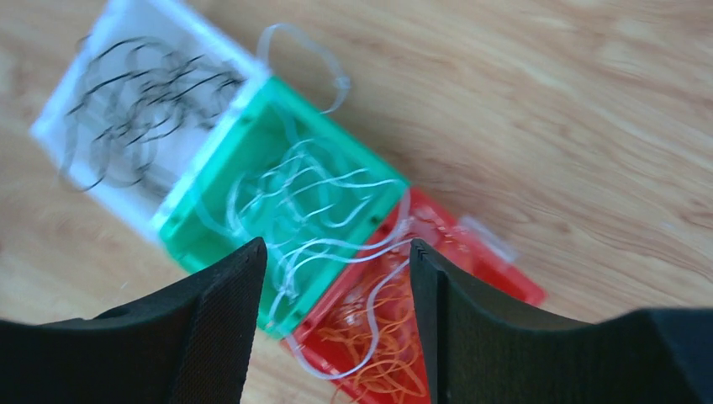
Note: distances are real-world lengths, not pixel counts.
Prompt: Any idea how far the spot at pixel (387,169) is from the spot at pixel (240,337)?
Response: Approximately 16 centimeters.

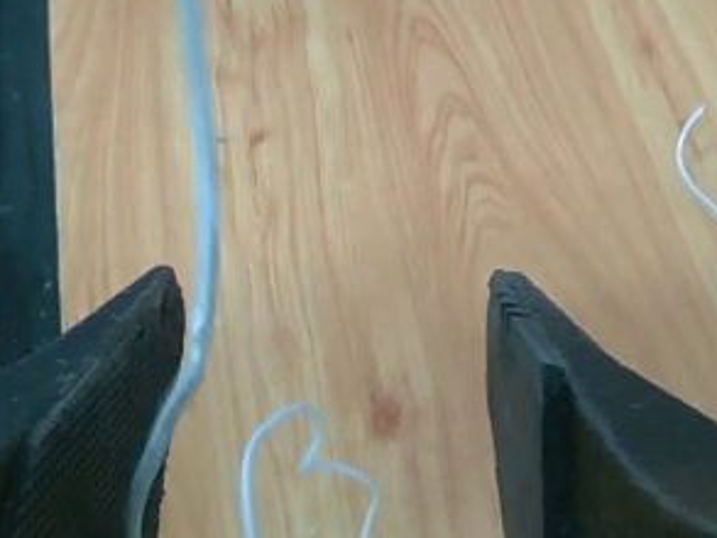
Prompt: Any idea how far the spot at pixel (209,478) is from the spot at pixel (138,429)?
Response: Approximately 26 centimeters.

